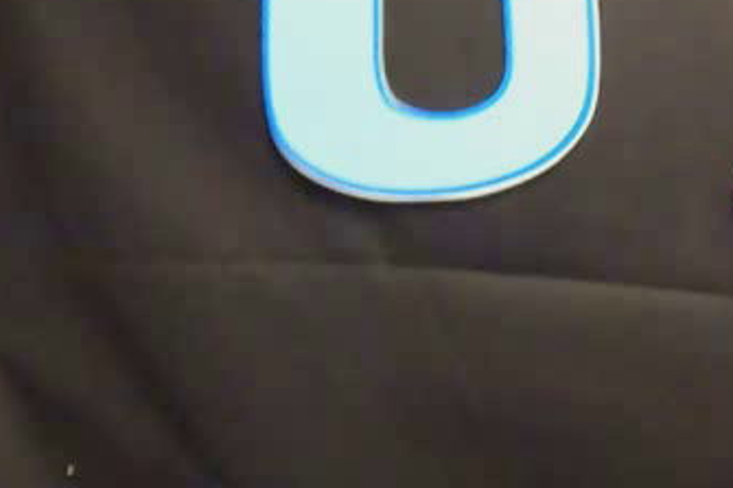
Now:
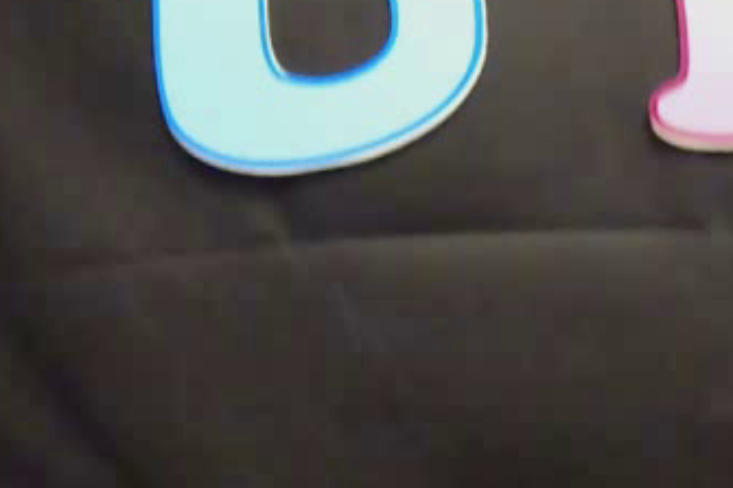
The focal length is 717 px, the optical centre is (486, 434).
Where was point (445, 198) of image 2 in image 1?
[539, 243]
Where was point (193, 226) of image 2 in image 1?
[290, 234]
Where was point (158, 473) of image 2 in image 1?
[231, 458]
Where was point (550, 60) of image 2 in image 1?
[653, 120]
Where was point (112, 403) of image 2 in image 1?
[192, 390]
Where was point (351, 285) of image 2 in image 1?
[440, 312]
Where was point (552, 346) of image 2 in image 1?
[619, 389]
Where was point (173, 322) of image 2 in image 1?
[262, 324]
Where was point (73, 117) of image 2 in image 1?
[173, 112]
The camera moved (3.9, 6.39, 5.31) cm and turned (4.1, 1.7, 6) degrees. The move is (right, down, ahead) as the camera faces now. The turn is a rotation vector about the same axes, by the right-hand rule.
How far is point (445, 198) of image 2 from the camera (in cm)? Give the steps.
Same point in image 1: (539, 243)
Lens distortion: too large to triangulate
Depth by eye ≈ 49.8 cm
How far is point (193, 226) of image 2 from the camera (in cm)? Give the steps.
Same point in image 1: (290, 234)
Lens distortion: too large to triangulate
Depth by eye ≈ 53.6 cm
